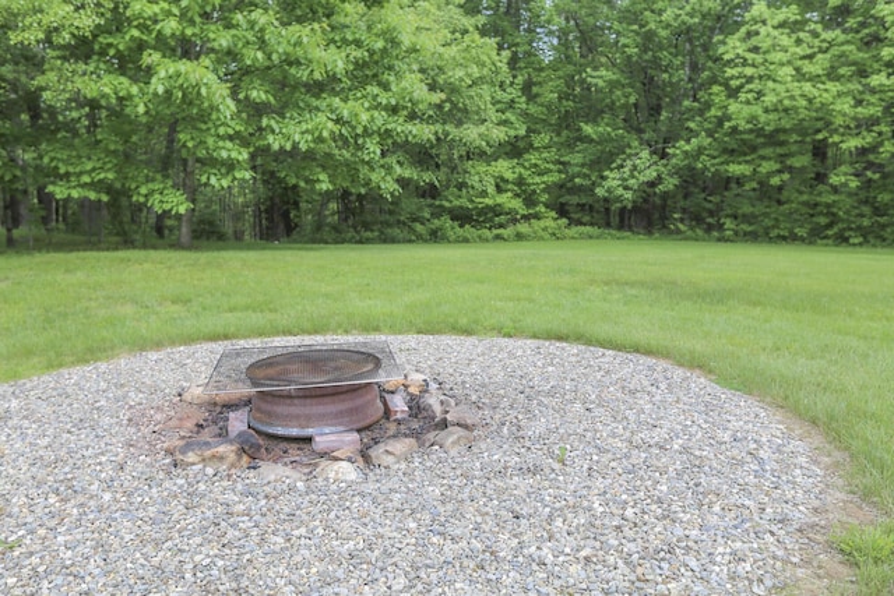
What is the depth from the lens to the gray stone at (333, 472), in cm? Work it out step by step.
Edge pixels: (313, 471), (358, 471)
True span across the view ~ 20.4 cm
Span in pixels = 358 - 313 = 45 px
Focal length ~ 620 px
Distance = focal length * true span / span in pixels = 620 * 20.4 / 45 = 281.1 cm
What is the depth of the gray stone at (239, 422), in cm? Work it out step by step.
Edge pixels: (234, 410), (234, 436)
True span across the view ~ 13.8 cm
Span in pixels = 436 - 410 = 26 px
Distance = focal length * true span / span in pixels = 620 * 13.8 / 26 = 329.1 cm
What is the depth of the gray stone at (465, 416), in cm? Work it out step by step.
Edge pixels: (446, 418), (479, 418)
True span across the view ~ 17.9 cm
Span in pixels = 479 - 446 = 33 px
Distance = focal length * true span / span in pixels = 620 * 17.9 / 33 = 336.3 cm
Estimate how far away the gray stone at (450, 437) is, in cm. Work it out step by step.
Edge pixels: (432, 443), (473, 434)
True span across the view ~ 21.0 cm
Span in pixels = sqrt((473 - 432)**2 + (443 - 434)**2) = 42 px
Distance = focal length * true span / span in pixels = 620 * 21.0 / 42 = 310.0 cm
